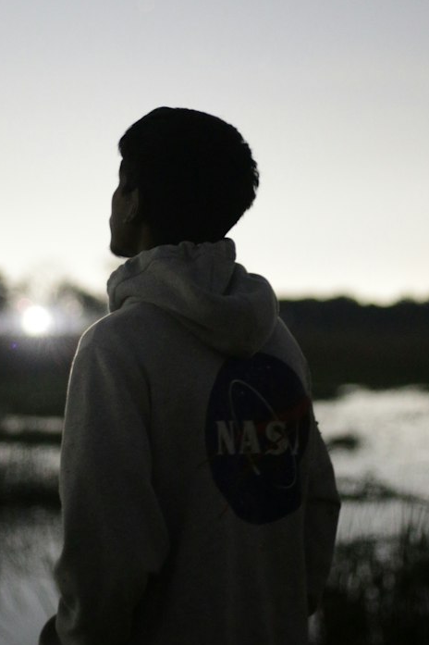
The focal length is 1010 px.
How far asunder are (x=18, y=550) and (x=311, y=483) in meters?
11.0

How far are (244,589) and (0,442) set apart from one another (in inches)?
766

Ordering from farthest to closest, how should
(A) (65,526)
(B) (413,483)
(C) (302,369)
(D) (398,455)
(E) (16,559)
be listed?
1. (D) (398,455)
2. (B) (413,483)
3. (E) (16,559)
4. (C) (302,369)
5. (A) (65,526)

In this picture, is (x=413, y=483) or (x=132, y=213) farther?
(x=413, y=483)

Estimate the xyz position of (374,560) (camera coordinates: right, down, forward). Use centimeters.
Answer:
(101, 149, 676)

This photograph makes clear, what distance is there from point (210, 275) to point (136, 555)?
504 mm

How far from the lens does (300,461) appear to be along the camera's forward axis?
79.7 inches

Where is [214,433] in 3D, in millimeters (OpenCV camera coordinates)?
(-3, 194, 1831)

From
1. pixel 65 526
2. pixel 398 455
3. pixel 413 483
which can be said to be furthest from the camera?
pixel 398 455

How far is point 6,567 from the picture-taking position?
468 inches

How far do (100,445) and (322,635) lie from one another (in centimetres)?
449

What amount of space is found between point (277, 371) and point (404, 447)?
20.0 meters

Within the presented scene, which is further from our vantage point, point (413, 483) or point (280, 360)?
point (413, 483)

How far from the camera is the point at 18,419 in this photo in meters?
29.7

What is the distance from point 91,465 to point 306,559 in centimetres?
71

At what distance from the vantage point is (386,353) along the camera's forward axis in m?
57.4

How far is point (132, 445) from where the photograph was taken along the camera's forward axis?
1.75 m

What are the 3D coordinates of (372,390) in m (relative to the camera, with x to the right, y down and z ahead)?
(6.56, 2.76, 43.65)

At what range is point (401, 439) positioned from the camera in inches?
918

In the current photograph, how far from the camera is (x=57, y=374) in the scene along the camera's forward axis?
43904 millimetres

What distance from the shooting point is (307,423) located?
6.76 feet

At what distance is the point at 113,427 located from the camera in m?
1.74
